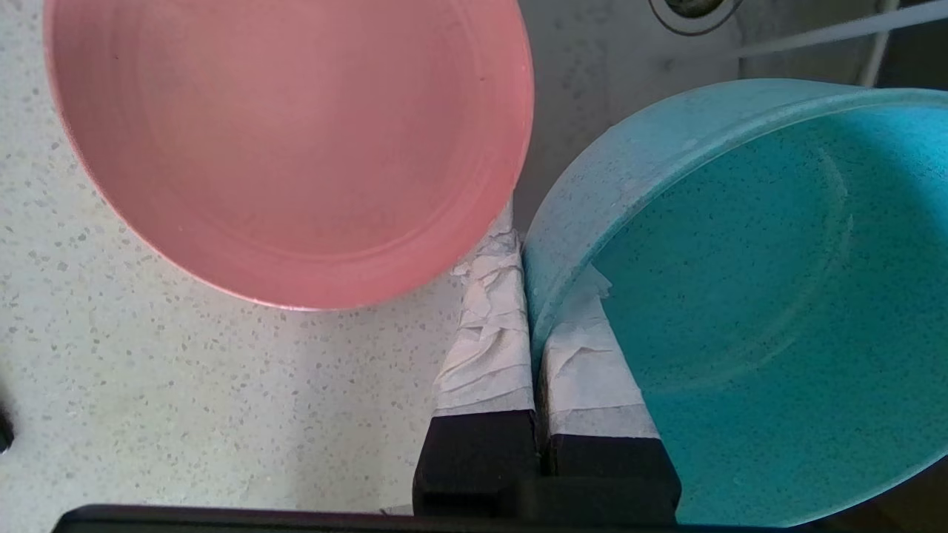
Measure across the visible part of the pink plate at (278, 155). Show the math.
Actual span ~ 19.6 cm
Edges: (77, 155), (525, 155)
Span in the image = 525 - 77 = 448 px
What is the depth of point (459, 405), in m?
0.083
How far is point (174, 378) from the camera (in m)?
0.272
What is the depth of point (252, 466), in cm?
30.2
